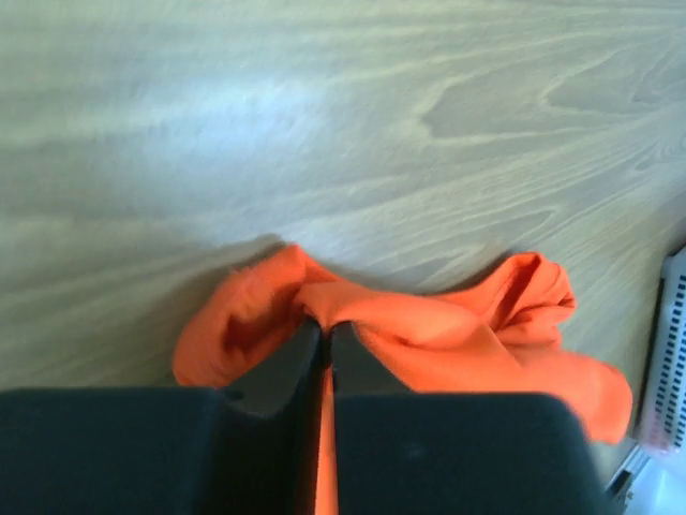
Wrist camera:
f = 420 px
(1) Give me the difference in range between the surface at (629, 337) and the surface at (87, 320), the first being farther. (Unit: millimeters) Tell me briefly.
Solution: Depth difference is 334 mm.
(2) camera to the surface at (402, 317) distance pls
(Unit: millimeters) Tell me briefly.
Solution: Roughly 154 mm.
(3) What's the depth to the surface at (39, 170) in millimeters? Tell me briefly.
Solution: Somewhere near 105 mm.
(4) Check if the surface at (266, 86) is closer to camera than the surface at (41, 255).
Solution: No
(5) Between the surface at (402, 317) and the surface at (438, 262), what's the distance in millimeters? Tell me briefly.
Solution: Straight line: 69 mm.
